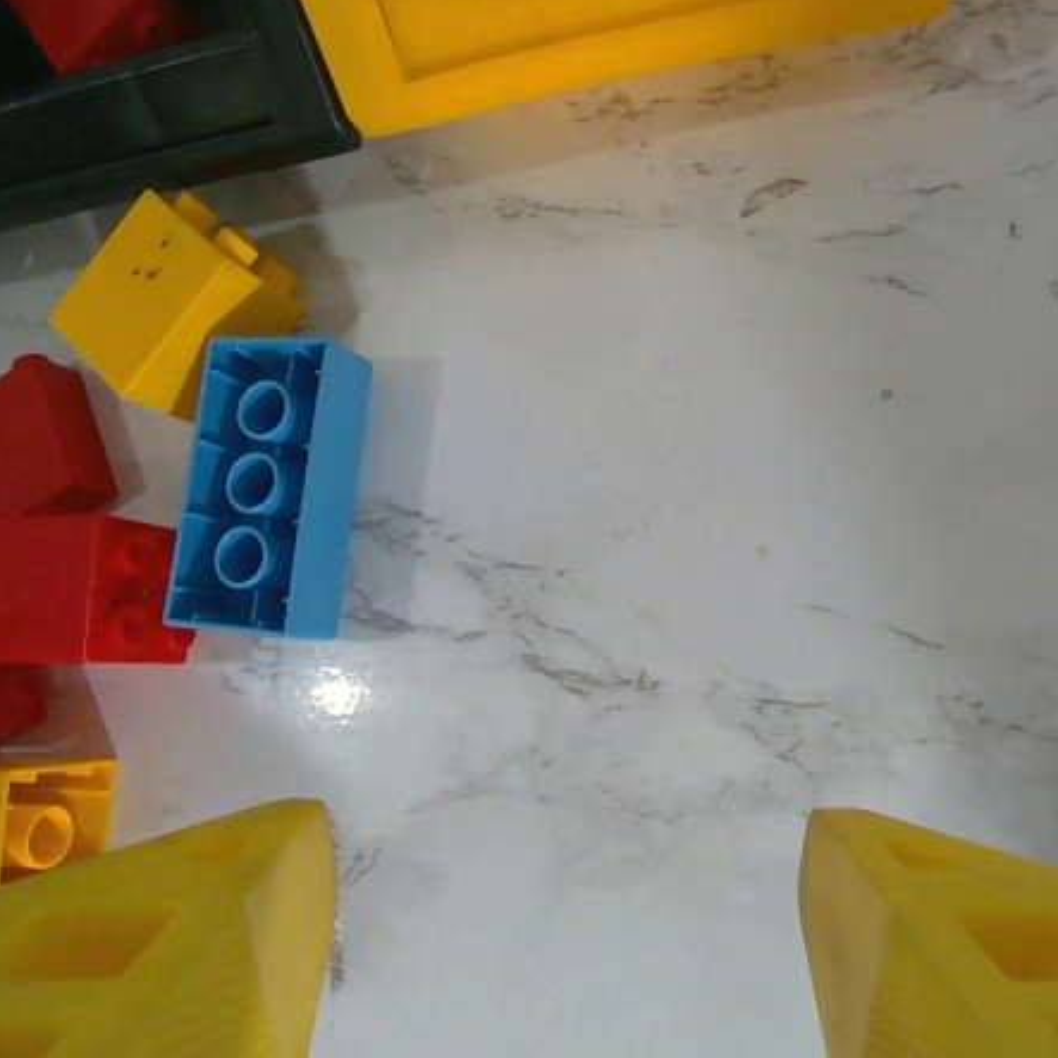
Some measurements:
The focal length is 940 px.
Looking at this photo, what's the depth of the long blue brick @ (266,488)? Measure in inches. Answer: 8.2
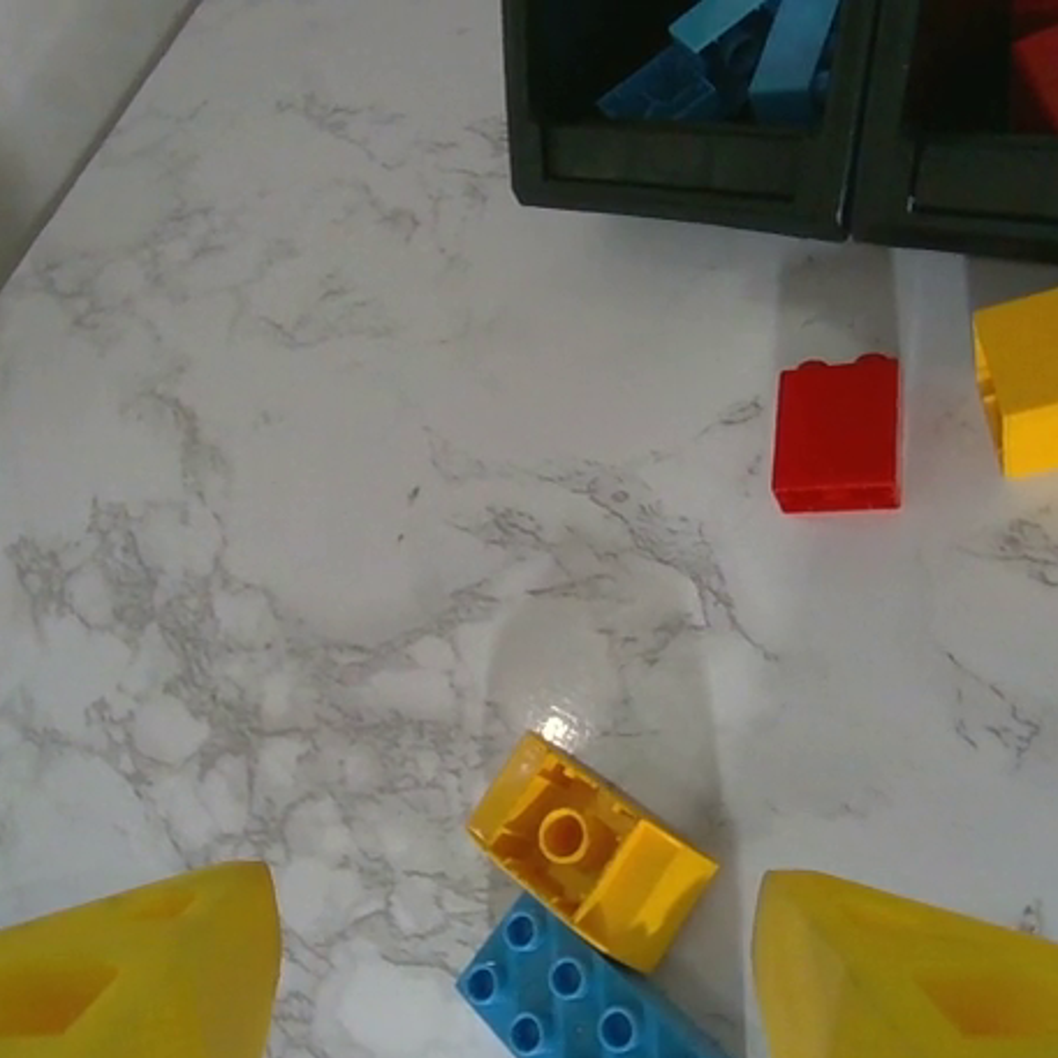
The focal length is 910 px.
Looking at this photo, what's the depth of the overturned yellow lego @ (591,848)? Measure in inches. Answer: 8.8
